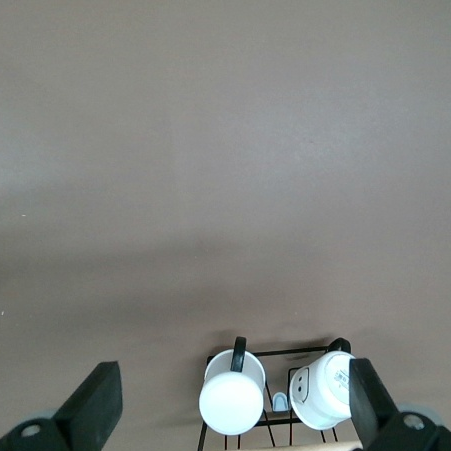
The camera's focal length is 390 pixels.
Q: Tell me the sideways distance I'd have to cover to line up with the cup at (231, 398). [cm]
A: 2.7 centimeters to the left
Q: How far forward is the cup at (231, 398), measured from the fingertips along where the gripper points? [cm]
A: Around 33.8 centimeters
